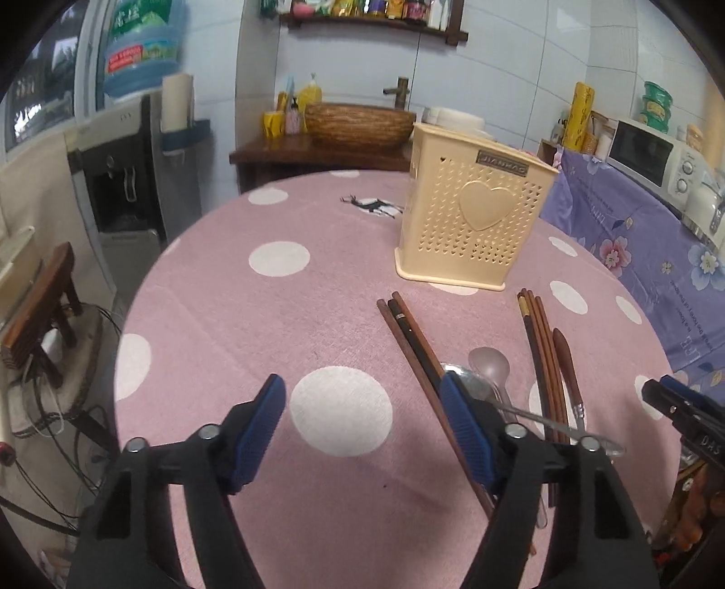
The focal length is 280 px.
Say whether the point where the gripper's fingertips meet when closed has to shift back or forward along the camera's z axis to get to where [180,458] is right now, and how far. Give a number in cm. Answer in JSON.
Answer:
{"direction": "back", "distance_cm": 7.4}

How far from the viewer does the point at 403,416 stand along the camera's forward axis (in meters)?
0.179

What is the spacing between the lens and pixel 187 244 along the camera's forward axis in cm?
30.4

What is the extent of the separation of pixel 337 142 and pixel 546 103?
1087 mm

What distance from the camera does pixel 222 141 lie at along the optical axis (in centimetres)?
72.0

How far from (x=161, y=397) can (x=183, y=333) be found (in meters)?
0.064

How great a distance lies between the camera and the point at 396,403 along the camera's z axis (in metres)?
0.186

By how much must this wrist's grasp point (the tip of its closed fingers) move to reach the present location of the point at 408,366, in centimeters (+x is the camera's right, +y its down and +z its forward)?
(3.5, 1.4, 8.0)

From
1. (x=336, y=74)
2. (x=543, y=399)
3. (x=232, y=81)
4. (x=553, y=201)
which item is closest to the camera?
(x=543, y=399)

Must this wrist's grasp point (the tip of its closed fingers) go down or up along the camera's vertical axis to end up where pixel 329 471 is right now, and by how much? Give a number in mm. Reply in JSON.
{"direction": "down", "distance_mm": 66}

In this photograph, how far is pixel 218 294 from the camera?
246 millimetres

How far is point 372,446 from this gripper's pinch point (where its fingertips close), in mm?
64

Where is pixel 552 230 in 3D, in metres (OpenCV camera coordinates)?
(0.422, -0.164, 0.501)

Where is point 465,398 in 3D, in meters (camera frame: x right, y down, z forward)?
(0.036, 0.034, 0.091)

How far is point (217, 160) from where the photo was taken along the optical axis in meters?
0.765

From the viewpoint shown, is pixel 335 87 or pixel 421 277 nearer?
pixel 421 277

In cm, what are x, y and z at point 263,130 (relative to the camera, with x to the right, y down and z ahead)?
(-39.9, -69.1, 90.1)

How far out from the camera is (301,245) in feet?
1.051

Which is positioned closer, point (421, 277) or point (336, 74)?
point (421, 277)

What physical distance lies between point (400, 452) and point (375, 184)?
490 millimetres

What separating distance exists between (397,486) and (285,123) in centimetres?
117.0

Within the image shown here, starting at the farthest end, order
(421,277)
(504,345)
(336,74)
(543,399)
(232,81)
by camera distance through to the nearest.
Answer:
1. (336,74)
2. (232,81)
3. (421,277)
4. (504,345)
5. (543,399)

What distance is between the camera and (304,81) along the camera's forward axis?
0.884m

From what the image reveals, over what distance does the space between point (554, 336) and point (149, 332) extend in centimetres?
39.8

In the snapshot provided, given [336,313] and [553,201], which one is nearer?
[336,313]

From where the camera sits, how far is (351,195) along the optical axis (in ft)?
1.507

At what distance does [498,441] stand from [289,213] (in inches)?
15.35
